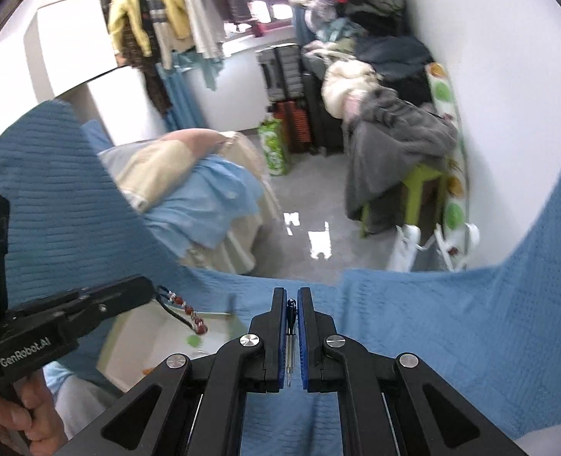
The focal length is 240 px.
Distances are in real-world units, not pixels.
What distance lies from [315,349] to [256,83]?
2.27 m

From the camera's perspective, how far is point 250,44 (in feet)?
5.12

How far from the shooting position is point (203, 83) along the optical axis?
1.94 meters

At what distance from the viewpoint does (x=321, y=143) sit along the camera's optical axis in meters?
1.54

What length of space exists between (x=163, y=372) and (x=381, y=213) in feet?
3.22

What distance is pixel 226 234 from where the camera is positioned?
2.473 feet

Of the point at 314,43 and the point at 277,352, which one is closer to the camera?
the point at 277,352

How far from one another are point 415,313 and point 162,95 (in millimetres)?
1876

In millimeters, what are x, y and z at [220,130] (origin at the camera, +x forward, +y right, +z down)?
(2316, -646, -1040)

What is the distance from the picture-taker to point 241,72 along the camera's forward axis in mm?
1812

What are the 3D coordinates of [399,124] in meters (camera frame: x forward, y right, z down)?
(0.577, 0.344, -0.303)

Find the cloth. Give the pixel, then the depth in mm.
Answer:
[463, 342], 265 mm

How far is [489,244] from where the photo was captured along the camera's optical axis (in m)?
0.50

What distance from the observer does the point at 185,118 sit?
2084mm

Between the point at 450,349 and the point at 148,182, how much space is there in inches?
27.09

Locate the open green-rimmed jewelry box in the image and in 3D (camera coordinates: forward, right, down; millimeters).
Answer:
(137,346), at (358, -283, 229)

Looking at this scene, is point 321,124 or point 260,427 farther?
point 321,124

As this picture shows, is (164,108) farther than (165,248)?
Yes

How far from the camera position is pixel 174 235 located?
52.9 cm
